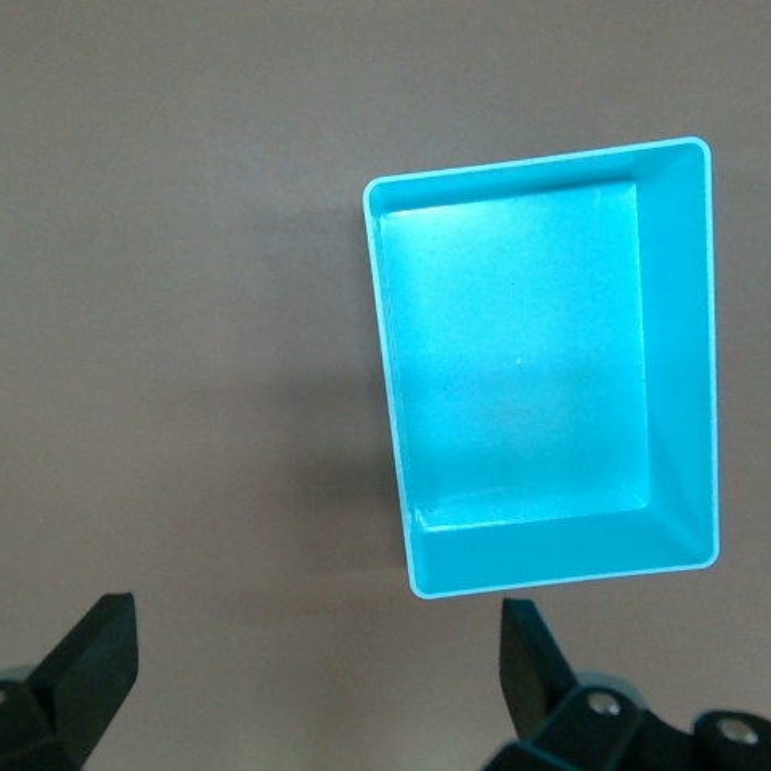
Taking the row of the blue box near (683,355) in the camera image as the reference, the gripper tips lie below it.
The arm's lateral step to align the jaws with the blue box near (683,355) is 0.26 m to the right.
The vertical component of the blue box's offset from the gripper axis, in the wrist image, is 0.05 m up.
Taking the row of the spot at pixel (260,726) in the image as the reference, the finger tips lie above it.
